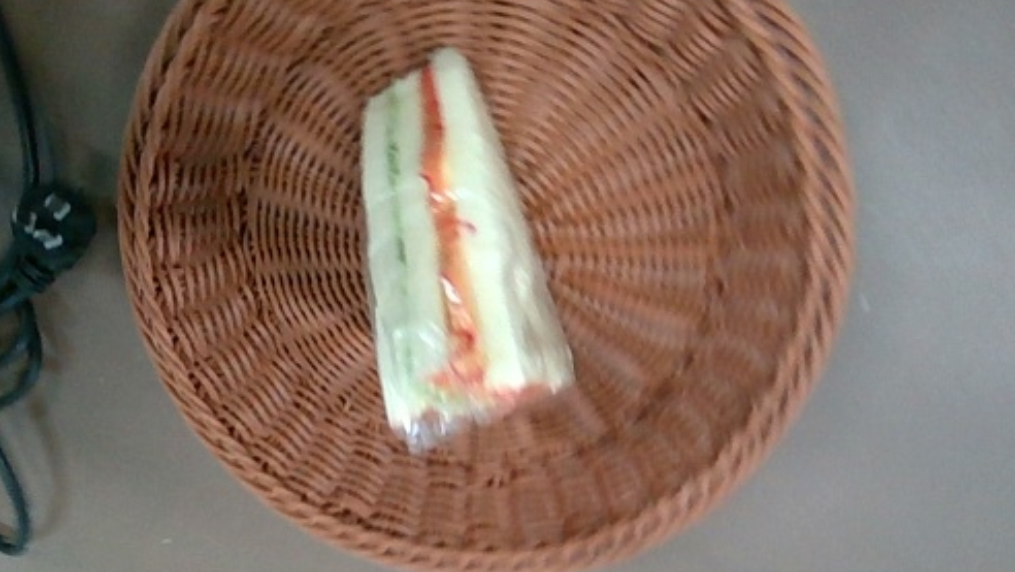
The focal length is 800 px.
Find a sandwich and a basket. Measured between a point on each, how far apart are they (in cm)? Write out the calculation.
Sandwich: at (454, 255), depth ≈ 27.5 cm
Basket: at (718, 411), depth ≈ 33.9 cm
Difference across the image ≈ 12.5 cm
Depth difference = 33.9 − 27.5 = 6.4 cm
Total distance = √(difference across the image² + depth difference²) = √(12.5² + 6.4²) = 14.0 cm
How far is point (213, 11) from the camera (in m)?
0.30
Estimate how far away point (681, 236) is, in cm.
34.4
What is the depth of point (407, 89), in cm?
32.2
